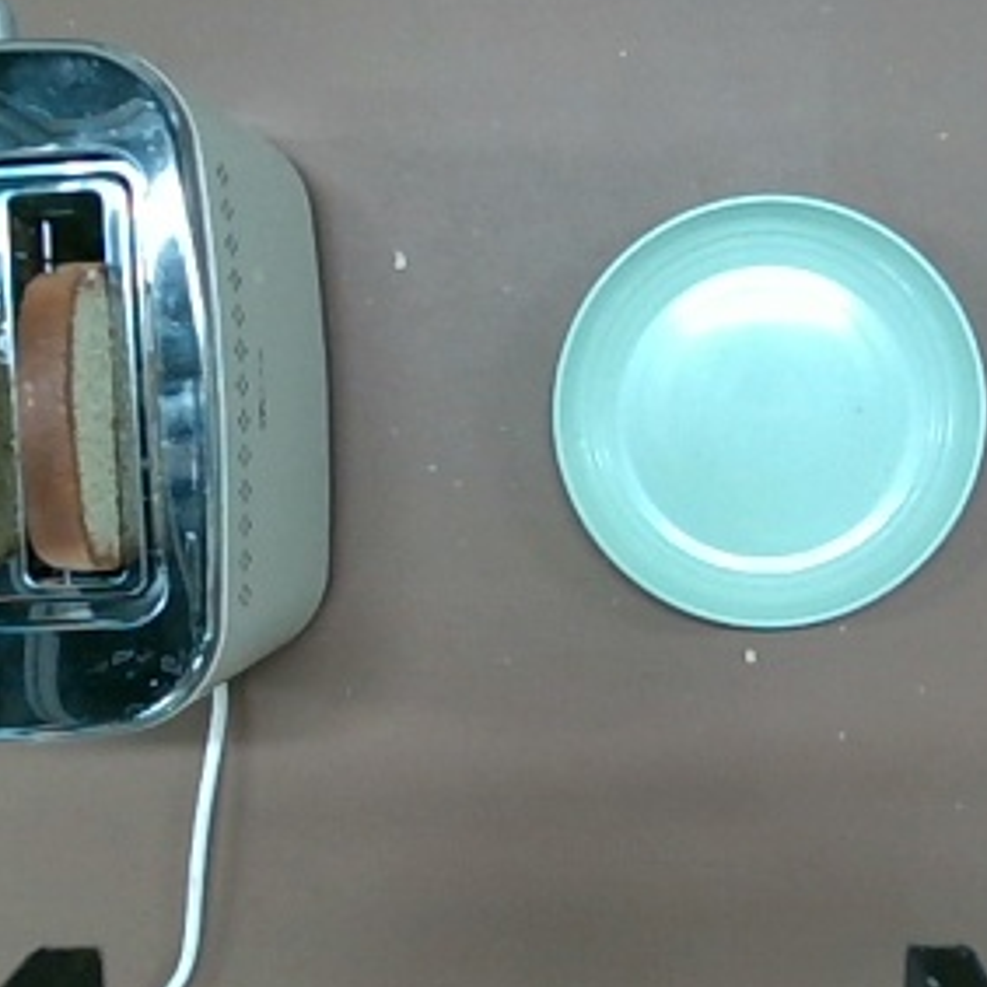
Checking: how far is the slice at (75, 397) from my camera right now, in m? Approximately 0.440 metres.
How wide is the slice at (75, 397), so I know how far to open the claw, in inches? About 1.4 inches across.
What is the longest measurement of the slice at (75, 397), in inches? I make the slice at (75, 397) about 4.0 inches.
